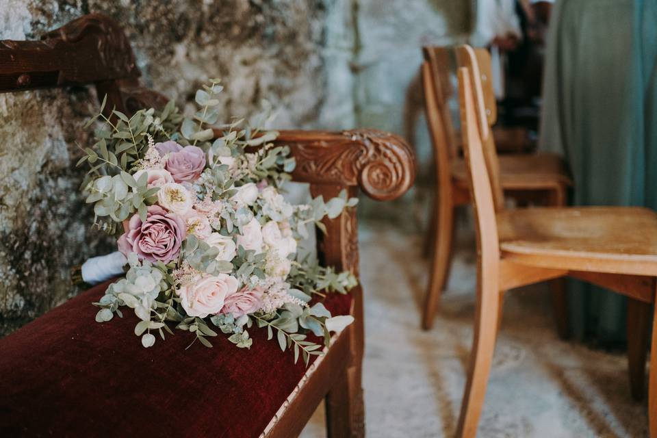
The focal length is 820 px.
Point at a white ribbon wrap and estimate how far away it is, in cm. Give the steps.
Position in the image: (102, 267)
Endpoints: (82, 276), (126, 259)
Span in the image = sqrt((126 - 82)^2 + (276 - 259)^2) = 47 px
Real span ≈ 8.0 cm
Depth = focal length * real span / span in the image = 820 * 8.0 / 47 = 139.6 cm
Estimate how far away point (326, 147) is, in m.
1.438
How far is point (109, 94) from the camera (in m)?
1.513
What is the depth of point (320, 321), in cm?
130.7
